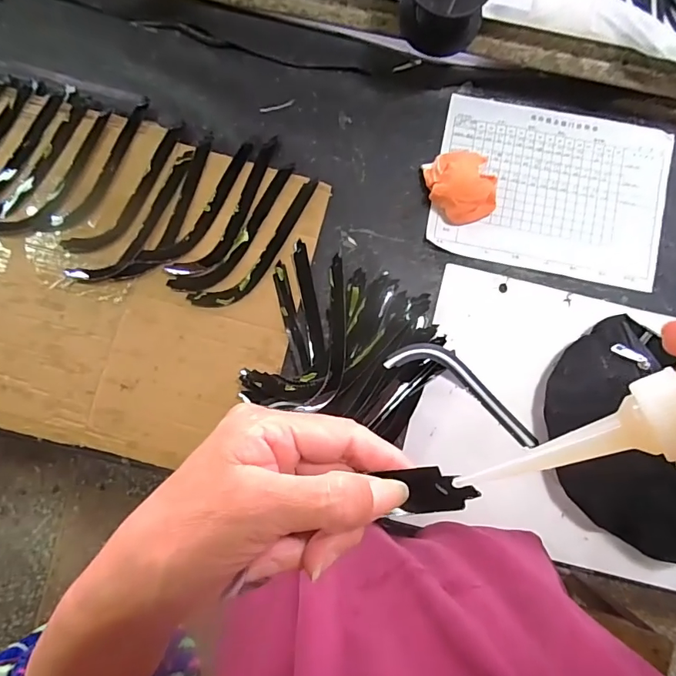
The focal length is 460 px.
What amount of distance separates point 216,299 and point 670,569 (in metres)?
0.628

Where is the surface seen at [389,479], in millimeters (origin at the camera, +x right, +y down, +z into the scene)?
(21, 58, 181)

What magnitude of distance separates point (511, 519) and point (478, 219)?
1.220 ft

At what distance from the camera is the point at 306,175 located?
1.975 ft

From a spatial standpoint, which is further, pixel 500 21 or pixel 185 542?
pixel 500 21

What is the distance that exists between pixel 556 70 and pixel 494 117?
3.24 inches

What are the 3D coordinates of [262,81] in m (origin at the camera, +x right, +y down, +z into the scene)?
(-0.096, -0.330, 0.630)

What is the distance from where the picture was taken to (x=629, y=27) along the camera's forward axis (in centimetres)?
54.5

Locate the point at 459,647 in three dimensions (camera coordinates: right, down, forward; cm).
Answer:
(7.2, 18.3, 25.4)

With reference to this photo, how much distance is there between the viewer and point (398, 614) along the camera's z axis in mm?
305

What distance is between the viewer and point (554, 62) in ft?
1.904

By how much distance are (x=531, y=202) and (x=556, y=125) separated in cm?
11.3

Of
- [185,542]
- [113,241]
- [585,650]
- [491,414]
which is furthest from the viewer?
[113,241]

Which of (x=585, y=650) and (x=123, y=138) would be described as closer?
(x=585, y=650)

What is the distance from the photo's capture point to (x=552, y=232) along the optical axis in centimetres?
59.4

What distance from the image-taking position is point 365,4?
1.939ft

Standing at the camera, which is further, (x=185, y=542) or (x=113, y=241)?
(x=113, y=241)

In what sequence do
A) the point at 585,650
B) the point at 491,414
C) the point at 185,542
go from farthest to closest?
the point at 491,414 → the point at 585,650 → the point at 185,542

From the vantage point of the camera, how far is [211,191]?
1.988 feet

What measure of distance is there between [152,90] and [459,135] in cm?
40.4

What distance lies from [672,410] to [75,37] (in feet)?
2.656

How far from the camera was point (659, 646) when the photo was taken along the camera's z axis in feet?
2.373

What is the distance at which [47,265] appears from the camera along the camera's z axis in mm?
594
